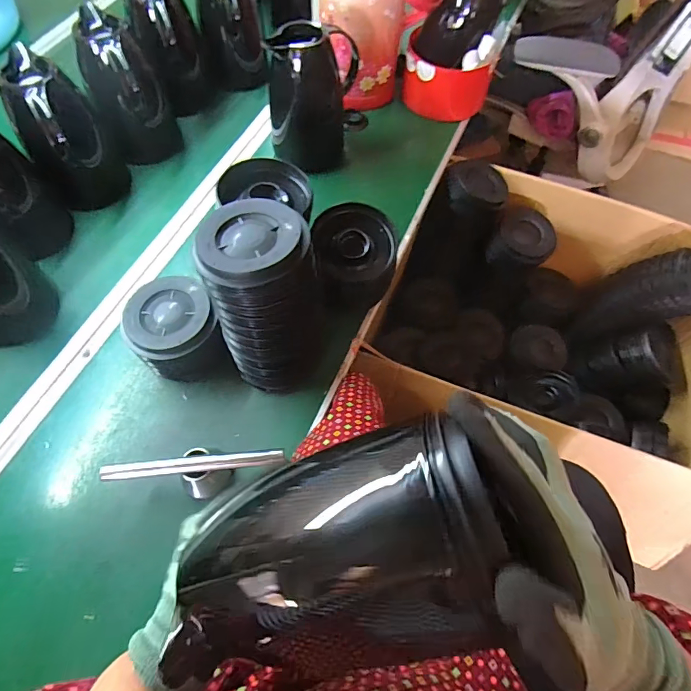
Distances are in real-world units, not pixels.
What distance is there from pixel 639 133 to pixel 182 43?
1308mm

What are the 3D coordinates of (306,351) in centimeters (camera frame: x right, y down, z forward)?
(-5.5, 0.8, 62.1)

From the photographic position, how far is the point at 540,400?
86.1 cm

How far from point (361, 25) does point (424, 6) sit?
0.361 ft

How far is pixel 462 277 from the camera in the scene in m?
0.95

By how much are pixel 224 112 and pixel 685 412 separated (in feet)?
3.60

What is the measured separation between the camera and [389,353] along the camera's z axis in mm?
943

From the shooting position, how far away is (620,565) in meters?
0.47

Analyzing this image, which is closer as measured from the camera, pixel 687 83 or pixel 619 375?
pixel 619 375

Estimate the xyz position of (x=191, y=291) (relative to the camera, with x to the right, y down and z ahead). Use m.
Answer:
(-0.205, -0.072, 0.580)

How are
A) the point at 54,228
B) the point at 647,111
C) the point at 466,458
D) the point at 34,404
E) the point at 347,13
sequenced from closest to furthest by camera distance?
the point at 466,458, the point at 34,404, the point at 54,228, the point at 347,13, the point at 647,111

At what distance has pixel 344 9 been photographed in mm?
736

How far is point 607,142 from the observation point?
1.19m

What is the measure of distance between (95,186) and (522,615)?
0.82m

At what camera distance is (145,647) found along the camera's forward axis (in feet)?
0.91

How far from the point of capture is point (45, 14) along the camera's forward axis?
100.4cm

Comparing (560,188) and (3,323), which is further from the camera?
(560,188)

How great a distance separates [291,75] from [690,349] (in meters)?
0.92

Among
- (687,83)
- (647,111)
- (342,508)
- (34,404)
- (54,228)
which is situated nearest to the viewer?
(342,508)

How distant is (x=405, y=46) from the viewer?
850 mm

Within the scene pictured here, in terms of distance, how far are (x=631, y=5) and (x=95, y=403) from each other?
217.3 cm

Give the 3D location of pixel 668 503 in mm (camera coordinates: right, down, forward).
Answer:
(459, 224, 629)

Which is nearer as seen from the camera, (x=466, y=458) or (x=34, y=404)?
(x=466, y=458)
